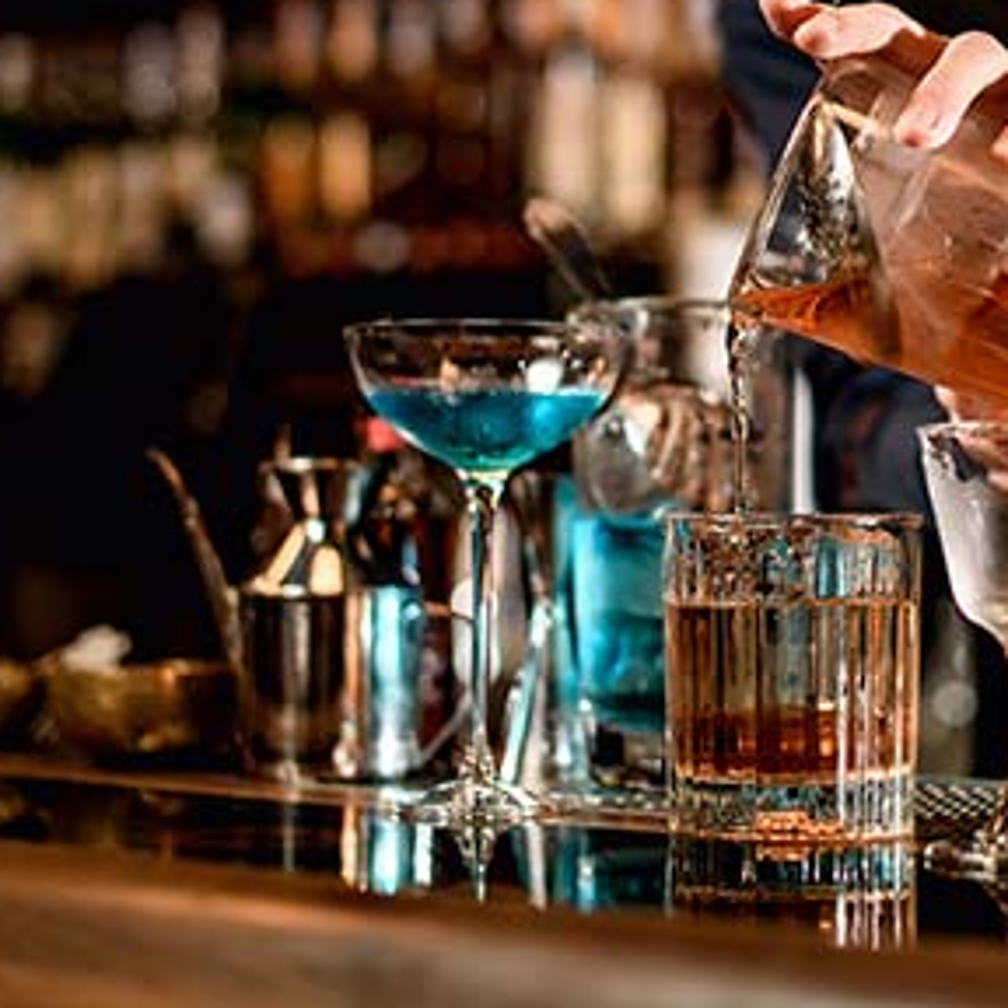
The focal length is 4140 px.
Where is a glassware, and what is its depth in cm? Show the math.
Pixel: (484, 442)
Endpoints: (474, 824), (488, 320)
Apparent size = sqrt((488 - 474)^2 + (824 - 320)^2) = 504 px
Real size ≈ 17.0 cm
Depth = focal length * real size / apparent size = 4140 * 17.0 / 504 = 139.6 cm
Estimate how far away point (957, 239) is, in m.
1.308
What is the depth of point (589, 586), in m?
1.469
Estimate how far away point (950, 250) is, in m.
1.308
